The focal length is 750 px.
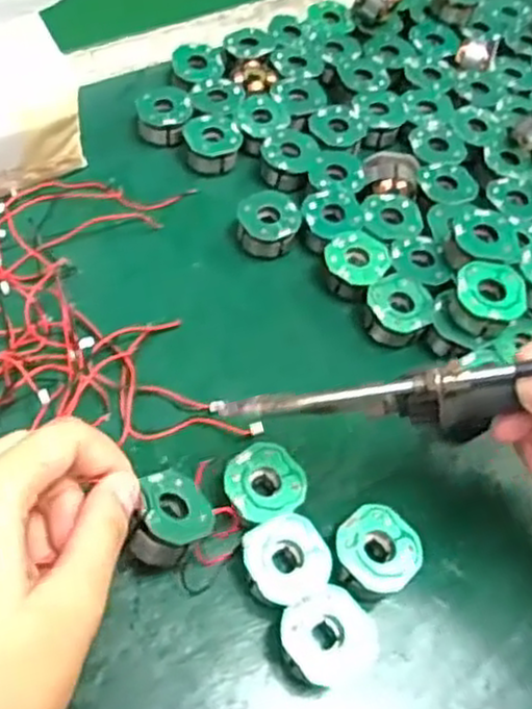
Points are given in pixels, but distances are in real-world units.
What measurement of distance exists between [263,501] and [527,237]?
0.203 m

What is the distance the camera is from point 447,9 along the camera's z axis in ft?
1.544

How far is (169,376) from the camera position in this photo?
35.1 cm

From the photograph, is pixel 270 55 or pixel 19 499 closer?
pixel 19 499

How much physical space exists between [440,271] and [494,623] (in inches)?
6.17

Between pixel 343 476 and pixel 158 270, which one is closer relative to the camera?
pixel 343 476

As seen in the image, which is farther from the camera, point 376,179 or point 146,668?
point 376,179

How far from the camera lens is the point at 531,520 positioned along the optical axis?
0.358 meters

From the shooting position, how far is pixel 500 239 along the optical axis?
366mm

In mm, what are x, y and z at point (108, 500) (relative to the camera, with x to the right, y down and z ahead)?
(-52, 47, 249)

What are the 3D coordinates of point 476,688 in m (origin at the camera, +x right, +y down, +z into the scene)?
(0.077, 0.123, 0.300)

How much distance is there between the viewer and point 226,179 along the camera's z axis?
41.8cm

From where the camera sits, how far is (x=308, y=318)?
1.249 feet

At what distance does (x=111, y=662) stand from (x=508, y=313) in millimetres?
219

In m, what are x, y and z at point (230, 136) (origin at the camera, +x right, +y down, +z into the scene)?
(-0.020, -0.122, 0.406)

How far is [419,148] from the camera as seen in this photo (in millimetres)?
419

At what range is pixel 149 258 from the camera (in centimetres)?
38.8

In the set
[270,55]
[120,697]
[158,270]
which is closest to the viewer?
[120,697]

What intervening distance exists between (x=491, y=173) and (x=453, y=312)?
0.360ft

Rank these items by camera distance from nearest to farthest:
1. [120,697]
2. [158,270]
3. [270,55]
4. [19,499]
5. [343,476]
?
[19,499], [120,697], [343,476], [158,270], [270,55]

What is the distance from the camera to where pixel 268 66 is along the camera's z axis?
44.0 centimetres

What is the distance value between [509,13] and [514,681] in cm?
41.7
